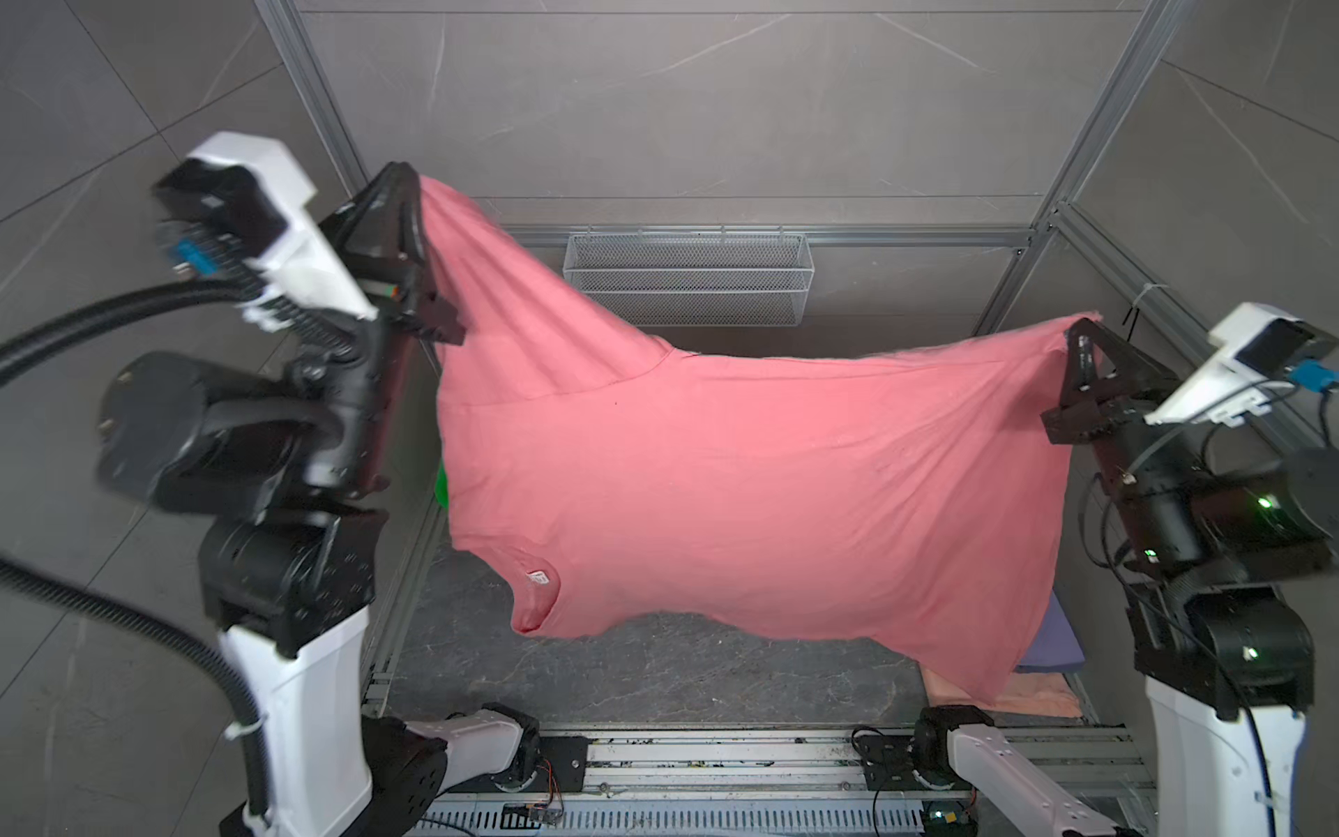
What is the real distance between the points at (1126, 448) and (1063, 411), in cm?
4.9
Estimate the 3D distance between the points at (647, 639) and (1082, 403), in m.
0.701
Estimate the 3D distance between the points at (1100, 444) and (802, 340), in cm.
72.1
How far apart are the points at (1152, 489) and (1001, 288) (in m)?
0.786
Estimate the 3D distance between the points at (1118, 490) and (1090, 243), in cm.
62.3
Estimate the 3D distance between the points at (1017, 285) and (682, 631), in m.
0.924
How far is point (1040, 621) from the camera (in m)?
0.561
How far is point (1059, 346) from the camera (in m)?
0.443
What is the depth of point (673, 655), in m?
0.856
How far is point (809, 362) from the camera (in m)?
0.416
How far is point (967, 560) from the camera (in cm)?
59.3
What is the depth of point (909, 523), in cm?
54.7
